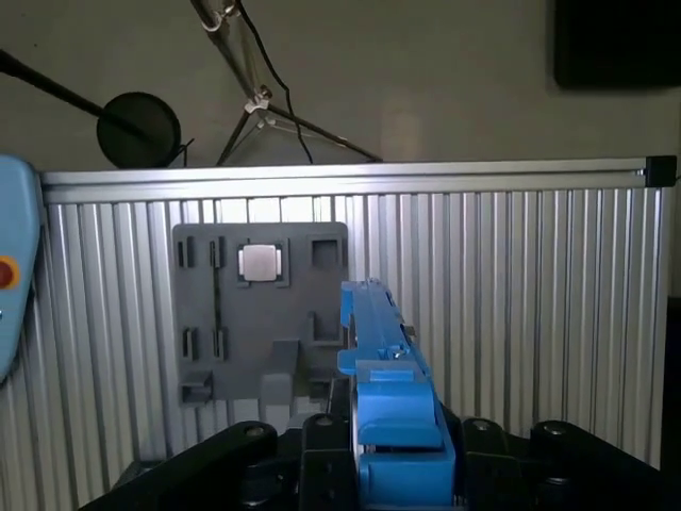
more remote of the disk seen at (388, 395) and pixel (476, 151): pixel (476, 151)
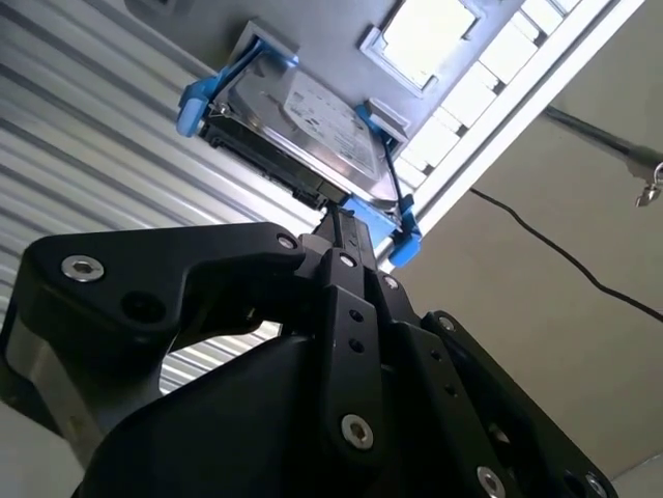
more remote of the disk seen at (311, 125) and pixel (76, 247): disk seen at (311, 125)
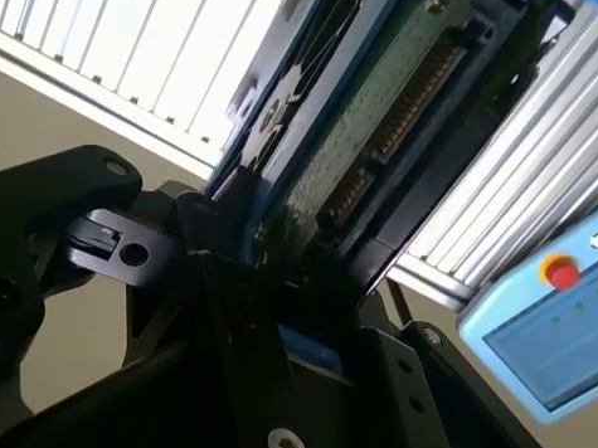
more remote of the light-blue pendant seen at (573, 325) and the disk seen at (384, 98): light-blue pendant
